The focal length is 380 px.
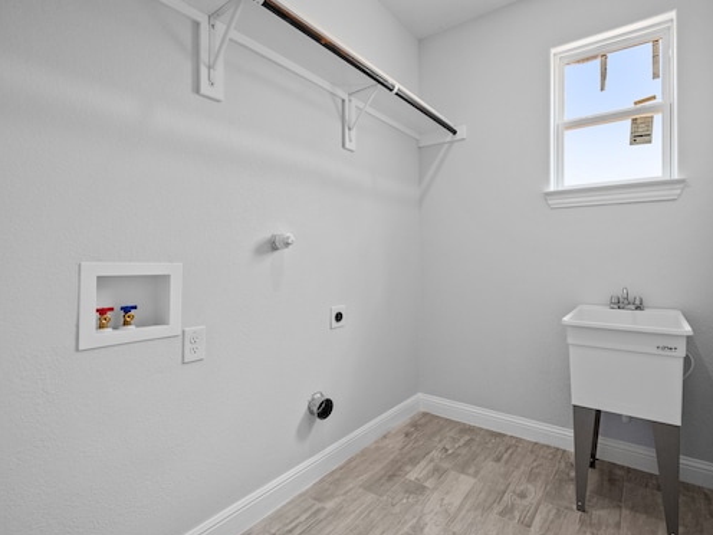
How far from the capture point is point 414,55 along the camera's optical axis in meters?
2.60

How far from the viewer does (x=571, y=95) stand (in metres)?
2.13

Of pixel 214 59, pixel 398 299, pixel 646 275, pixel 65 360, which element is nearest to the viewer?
pixel 65 360

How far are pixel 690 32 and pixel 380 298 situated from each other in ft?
6.71

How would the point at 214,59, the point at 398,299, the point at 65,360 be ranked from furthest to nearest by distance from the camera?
the point at 398,299, the point at 214,59, the point at 65,360

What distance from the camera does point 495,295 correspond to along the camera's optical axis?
2308mm

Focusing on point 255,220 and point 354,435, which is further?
point 354,435

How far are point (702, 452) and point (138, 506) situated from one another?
236 centimetres

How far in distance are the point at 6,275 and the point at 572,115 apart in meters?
2.58

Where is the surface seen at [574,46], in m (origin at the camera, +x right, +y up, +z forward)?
(1.24, 1.26, 2.05)

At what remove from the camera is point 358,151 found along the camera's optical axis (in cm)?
209

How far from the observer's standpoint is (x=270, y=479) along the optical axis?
1635 mm

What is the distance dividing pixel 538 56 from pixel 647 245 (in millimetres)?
1235

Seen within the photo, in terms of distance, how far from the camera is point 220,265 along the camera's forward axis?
56.9 inches

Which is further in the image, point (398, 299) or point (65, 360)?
point (398, 299)

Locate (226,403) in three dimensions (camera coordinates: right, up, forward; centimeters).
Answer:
(-49, -51, 147)

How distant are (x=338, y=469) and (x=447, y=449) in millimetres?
622

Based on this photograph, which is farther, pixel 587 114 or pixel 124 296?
pixel 587 114

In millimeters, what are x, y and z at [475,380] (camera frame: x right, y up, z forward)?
(769, -723, 2393)

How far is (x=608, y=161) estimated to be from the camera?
2.00 metres

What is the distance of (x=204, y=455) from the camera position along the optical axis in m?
1.41

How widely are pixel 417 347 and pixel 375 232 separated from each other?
0.91 metres

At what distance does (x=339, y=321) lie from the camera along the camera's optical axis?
1988 mm
